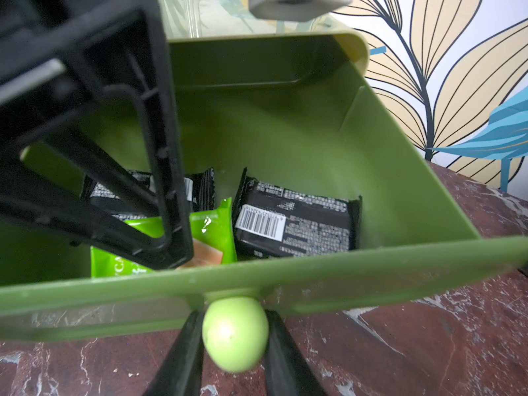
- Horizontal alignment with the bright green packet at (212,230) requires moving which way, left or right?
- left
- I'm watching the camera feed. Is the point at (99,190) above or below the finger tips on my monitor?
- above
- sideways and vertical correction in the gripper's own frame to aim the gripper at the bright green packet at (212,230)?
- left 1.1 centimetres, up 2.5 centimetres
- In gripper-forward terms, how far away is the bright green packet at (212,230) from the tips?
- around 2.8 centimetres
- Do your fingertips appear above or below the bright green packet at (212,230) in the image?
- below
